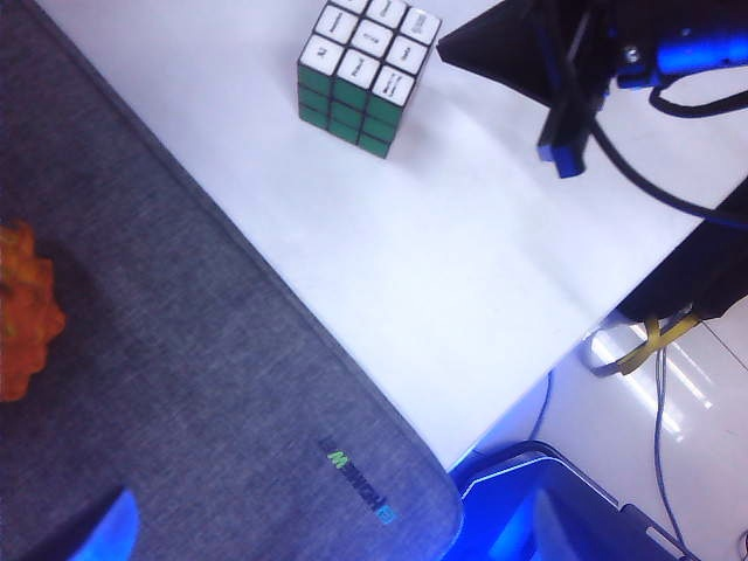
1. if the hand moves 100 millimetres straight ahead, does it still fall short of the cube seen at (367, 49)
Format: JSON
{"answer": true}
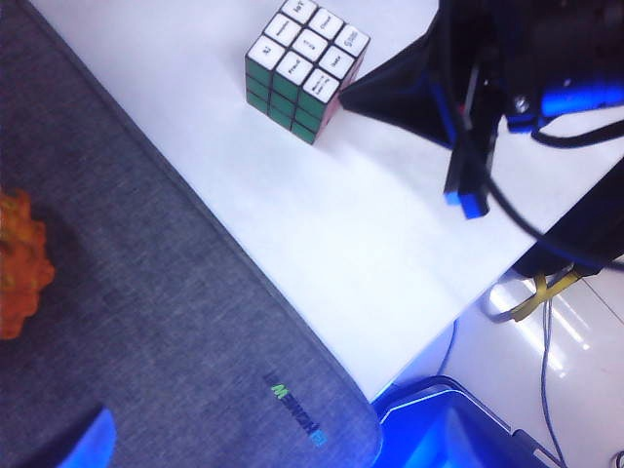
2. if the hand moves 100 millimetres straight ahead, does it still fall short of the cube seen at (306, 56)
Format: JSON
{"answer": true}
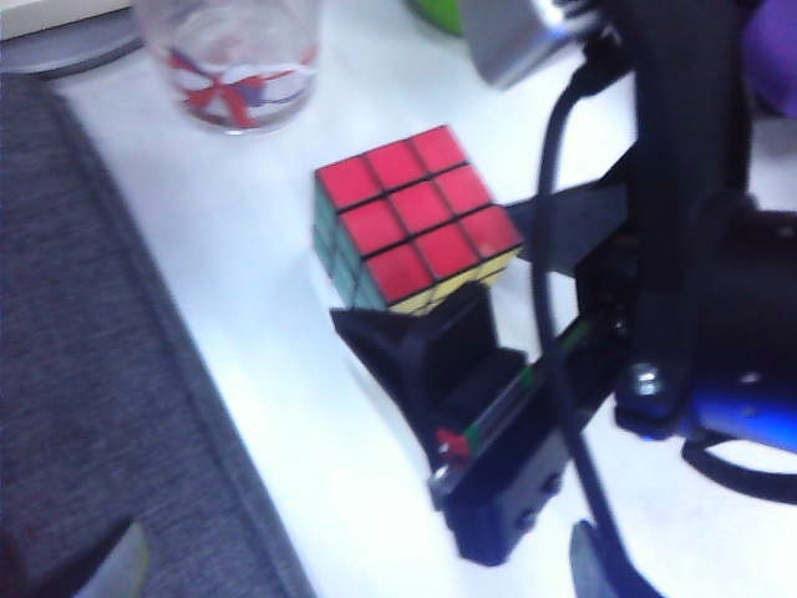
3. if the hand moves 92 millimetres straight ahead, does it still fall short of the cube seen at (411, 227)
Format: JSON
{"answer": true}
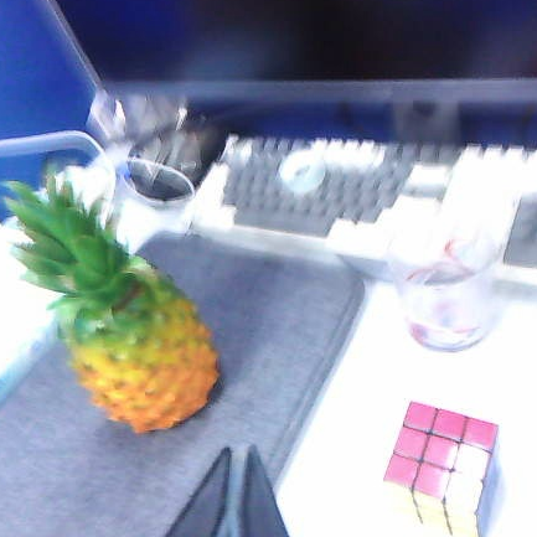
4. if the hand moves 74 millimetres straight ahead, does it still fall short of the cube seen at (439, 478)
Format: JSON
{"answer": true}
